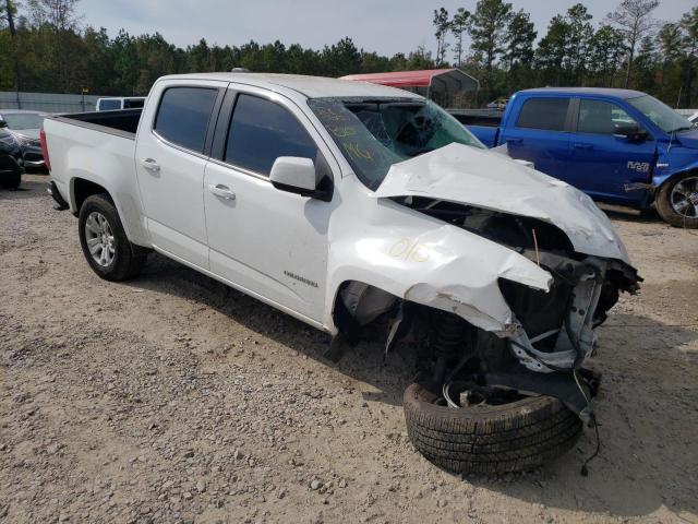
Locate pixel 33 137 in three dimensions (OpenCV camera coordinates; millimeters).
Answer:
(-7306, -2890, 12742)

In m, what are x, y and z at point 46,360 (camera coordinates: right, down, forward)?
(-2.05, 0.67, 3.74)

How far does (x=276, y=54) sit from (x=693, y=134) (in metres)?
61.5

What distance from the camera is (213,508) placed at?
2.54m

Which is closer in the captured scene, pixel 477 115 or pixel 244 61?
pixel 477 115

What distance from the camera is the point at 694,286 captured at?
5.46 m

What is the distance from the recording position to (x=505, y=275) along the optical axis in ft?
8.27

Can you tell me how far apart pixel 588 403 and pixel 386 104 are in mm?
2433

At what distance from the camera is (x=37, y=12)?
39875 millimetres

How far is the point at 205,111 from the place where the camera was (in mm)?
4133

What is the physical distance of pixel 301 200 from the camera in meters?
3.36

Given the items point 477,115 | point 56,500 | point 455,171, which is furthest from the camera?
point 477,115

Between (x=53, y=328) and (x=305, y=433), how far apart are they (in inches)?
92.5

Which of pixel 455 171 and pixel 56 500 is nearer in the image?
pixel 56 500

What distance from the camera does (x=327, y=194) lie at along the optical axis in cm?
323

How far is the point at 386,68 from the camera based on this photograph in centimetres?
6281

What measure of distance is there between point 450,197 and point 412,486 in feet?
4.79

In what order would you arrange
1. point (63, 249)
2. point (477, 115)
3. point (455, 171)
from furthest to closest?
point (477, 115)
point (63, 249)
point (455, 171)

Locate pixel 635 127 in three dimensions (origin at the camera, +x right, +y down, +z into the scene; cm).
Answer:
(413, -194, 794)

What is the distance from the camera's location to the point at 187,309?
4.65 m

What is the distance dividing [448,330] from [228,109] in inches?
88.9

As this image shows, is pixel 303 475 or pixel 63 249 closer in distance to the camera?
pixel 303 475

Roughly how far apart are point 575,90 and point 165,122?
6.99m
